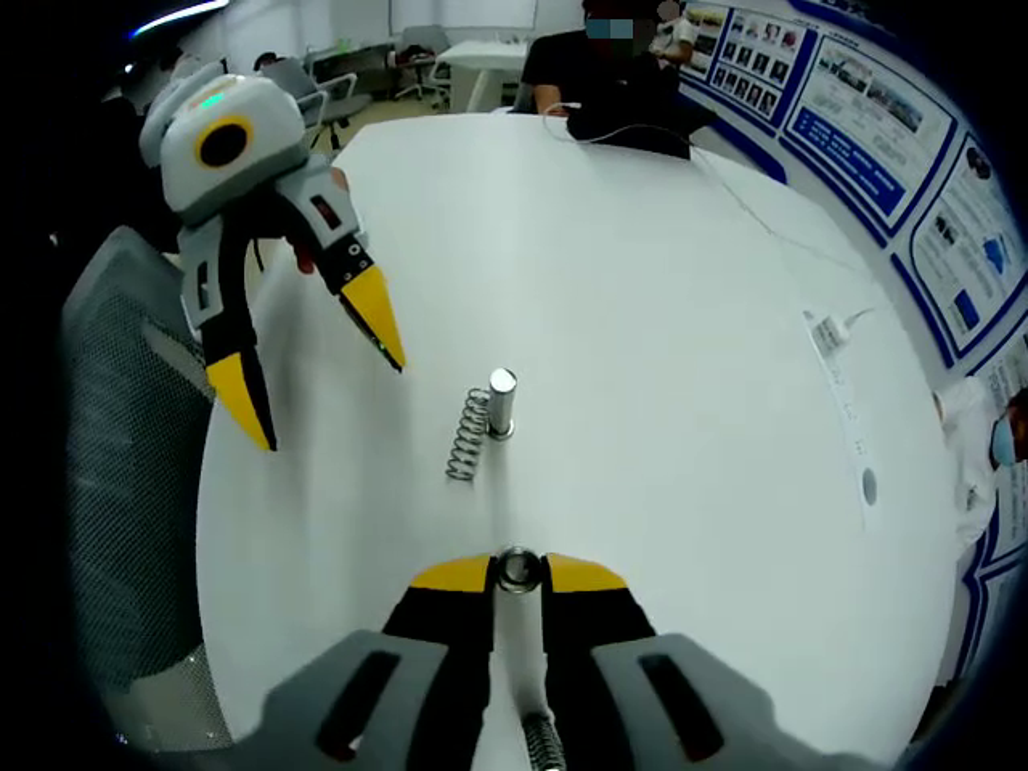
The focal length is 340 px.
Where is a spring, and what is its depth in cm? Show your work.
Position in the image: (466, 450)
Endpoints: (458, 480), (482, 390)
Size in the image = sqrt((482 - 458)**2 + (480 - 390)**2) = 93 px
Real size ~ 5.4 cm
Distance = focal length * real size / size in the image = 340 * 5.4 / 93 = 19.7 cm
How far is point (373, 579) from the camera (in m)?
0.15
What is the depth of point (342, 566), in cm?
15.1
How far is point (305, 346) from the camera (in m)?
0.21
